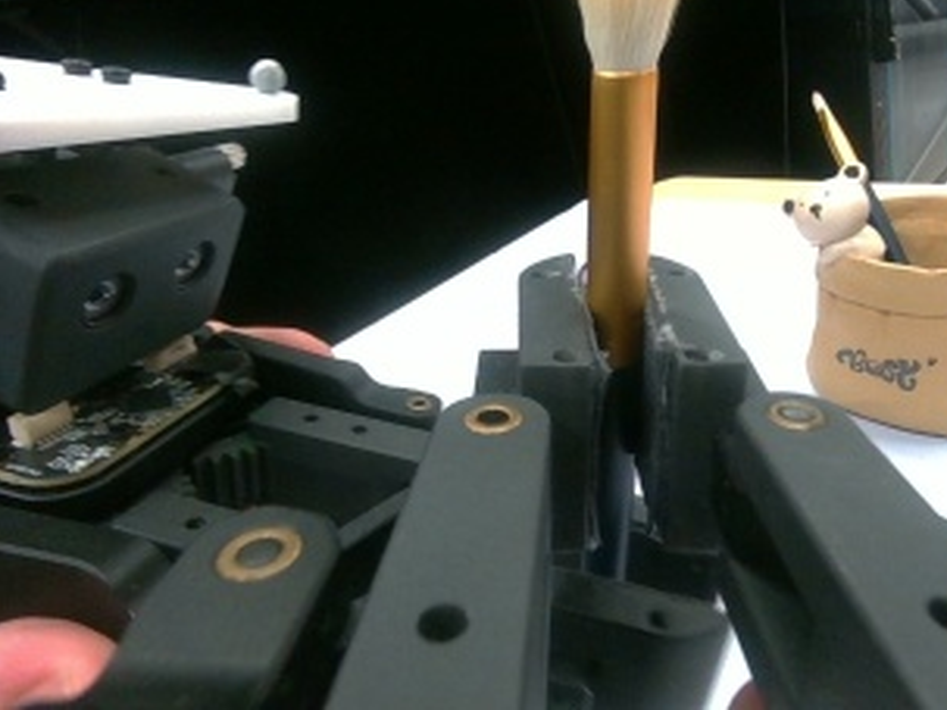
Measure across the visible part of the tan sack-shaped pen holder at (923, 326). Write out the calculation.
Physical size ≈ 9.7 cm
Opposite edges: (908, 427), (940, 195)
Apparent size = √((940 − 908)² + (427 − 195)²) = 234 px
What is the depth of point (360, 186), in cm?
118.7
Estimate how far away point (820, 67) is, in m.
1.351
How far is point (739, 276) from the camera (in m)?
0.428
